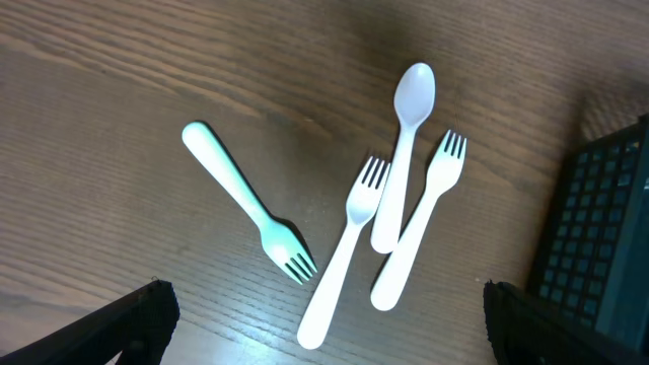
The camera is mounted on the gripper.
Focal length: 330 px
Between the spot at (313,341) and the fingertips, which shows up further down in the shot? In the shot, the spot at (313,341) appears further down.
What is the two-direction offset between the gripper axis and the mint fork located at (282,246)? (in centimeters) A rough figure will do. It's 3 centimeters to the left and 9 centimeters down.
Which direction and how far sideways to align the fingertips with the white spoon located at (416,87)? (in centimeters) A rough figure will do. Roughly 7 centimeters to the right.
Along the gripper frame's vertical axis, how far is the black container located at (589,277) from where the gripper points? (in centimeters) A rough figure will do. Go 8 centimeters down.
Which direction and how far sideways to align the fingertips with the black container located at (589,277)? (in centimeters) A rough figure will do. Roughly 17 centimeters to the right.
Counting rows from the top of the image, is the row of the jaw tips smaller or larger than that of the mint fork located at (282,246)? The row number is larger for the jaw tips.
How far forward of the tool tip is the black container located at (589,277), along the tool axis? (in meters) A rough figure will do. 0.09 meters more.
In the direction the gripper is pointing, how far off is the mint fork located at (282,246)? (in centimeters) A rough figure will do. About 14 centimeters, forward only.
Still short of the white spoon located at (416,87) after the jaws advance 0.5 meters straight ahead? No
